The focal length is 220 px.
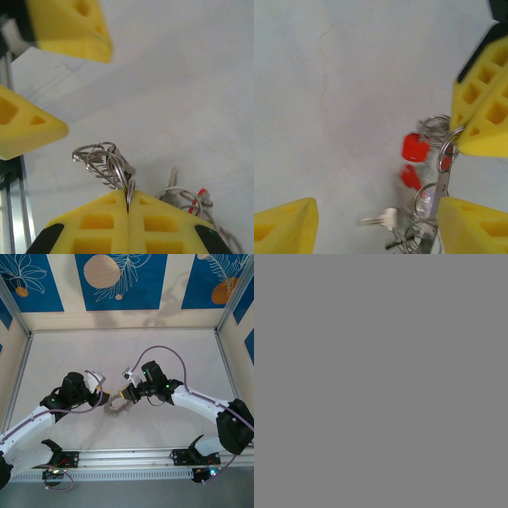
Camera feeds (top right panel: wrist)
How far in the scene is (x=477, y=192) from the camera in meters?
0.275

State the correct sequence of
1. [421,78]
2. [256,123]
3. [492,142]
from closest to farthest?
[492,142] < [256,123] < [421,78]

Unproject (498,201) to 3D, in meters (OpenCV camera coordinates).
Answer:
(0.147, 0.094, 0.273)

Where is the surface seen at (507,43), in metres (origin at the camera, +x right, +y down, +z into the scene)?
(0.065, -0.043, 0.112)

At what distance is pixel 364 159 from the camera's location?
10.80 inches

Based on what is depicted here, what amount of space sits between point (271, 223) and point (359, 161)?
7.97 inches

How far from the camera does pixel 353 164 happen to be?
10.58 inches

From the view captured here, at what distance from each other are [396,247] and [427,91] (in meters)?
0.227

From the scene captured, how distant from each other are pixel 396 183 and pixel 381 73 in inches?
7.09

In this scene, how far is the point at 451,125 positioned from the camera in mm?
126

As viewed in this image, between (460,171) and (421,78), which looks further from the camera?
(421,78)

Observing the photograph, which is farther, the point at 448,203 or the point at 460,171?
the point at 460,171

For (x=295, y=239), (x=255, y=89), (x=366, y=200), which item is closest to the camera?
(x=295, y=239)

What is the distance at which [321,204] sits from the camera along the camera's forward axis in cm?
24.0

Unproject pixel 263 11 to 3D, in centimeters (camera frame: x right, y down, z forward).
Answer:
(-21.3, -20.9, 38.2)

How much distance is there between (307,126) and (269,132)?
0.048 meters

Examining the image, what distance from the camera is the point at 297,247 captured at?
7.1 centimetres

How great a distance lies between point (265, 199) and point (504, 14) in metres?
0.272

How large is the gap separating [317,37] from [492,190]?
14.21 inches

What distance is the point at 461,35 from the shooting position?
431mm

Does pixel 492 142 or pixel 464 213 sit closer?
pixel 464 213

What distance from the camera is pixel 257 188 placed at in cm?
23.8

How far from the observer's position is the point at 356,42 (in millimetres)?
378
